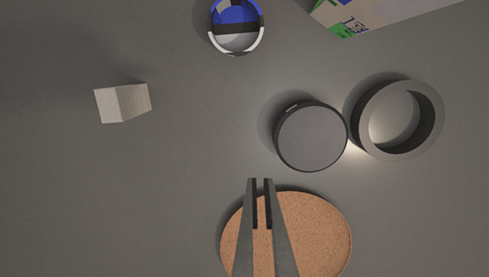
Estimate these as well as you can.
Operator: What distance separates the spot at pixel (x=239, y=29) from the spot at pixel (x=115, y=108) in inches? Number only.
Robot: 6.1
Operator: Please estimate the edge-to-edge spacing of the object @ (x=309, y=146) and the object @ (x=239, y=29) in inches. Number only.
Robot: 3.0
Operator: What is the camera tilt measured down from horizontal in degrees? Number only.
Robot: 74
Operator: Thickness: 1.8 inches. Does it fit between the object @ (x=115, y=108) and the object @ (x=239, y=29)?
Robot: yes
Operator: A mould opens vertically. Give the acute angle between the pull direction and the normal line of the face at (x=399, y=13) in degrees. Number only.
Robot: 90
